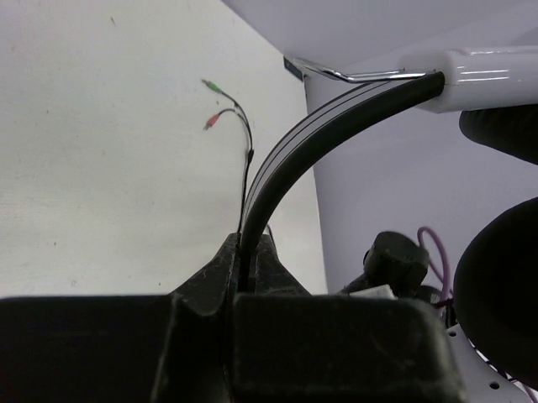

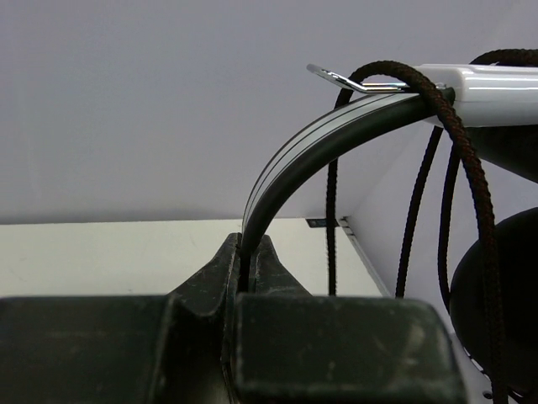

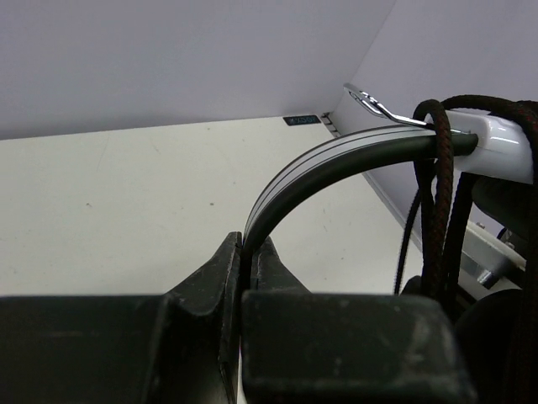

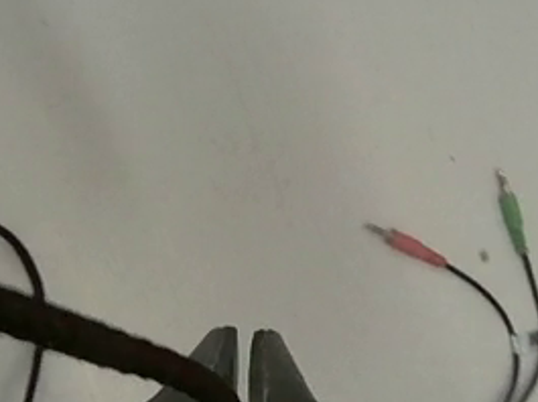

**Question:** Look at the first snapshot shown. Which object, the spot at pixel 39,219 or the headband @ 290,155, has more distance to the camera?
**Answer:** the spot at pixel 39,219

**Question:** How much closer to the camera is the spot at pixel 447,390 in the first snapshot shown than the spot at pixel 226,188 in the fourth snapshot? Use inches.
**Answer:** 14.4 in

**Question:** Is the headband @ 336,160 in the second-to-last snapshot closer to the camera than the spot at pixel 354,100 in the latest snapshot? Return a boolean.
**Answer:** true

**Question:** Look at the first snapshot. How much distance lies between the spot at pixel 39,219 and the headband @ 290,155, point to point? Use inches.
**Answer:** 12.6 in

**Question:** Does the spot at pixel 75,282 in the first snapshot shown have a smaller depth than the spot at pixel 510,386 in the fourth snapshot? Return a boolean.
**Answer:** true

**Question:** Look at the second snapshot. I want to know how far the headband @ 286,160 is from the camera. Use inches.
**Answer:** 4.3 in

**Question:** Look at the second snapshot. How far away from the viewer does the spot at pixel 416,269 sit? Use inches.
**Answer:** 32.3 in

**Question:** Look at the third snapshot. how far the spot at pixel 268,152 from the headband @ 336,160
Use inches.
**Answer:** 25.4 in

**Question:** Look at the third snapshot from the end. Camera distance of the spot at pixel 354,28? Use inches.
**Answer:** 22.1 in

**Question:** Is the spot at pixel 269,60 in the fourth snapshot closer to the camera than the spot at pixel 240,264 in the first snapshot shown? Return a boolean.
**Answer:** false

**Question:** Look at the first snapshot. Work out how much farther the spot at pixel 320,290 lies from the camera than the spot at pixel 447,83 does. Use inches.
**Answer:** 29.4 in

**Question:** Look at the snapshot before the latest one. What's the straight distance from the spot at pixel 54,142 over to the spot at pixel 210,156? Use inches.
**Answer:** 11.2 in

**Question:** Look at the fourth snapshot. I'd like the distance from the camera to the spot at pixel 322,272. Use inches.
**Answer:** 15.8 in

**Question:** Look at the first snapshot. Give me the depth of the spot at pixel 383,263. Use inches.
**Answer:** 16.0 in

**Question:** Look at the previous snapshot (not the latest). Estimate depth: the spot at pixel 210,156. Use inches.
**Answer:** 26.9 in

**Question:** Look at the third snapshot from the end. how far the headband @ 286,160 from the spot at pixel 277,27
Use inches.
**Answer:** 19.3 in

